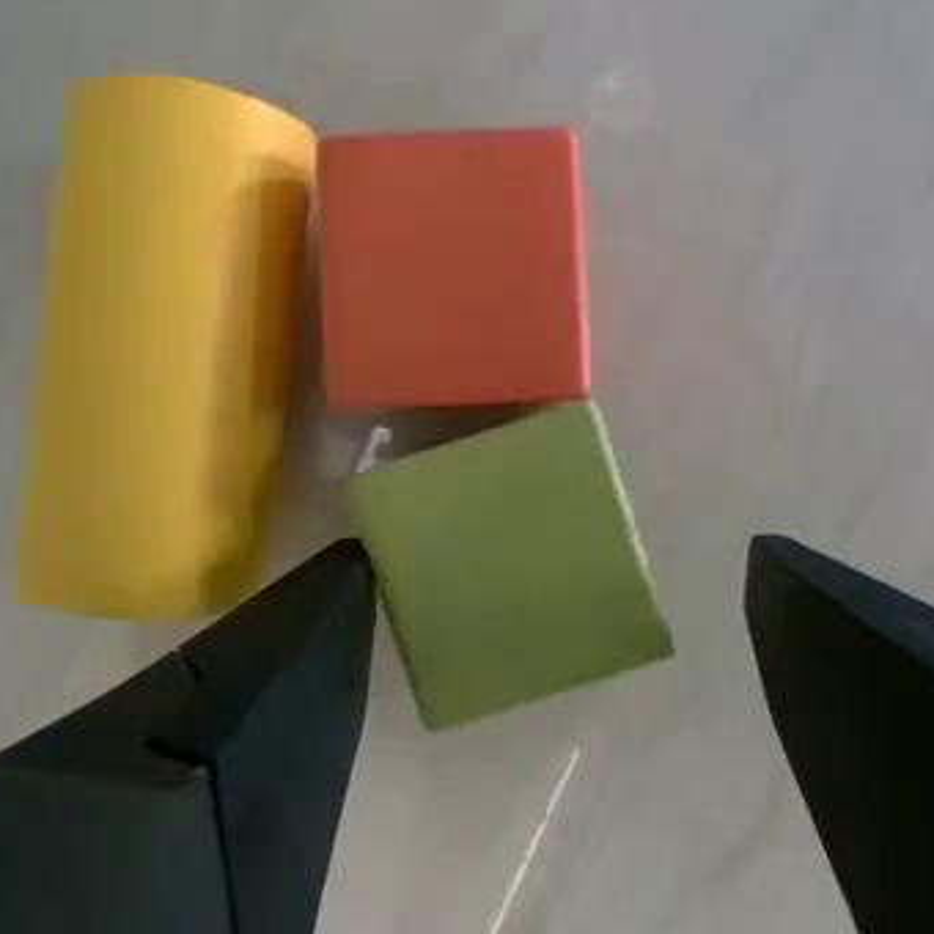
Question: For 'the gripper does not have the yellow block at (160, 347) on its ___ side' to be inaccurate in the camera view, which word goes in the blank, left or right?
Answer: left

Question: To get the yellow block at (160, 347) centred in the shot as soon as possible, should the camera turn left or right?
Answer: left

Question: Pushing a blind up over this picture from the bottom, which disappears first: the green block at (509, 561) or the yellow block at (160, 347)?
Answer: the green block

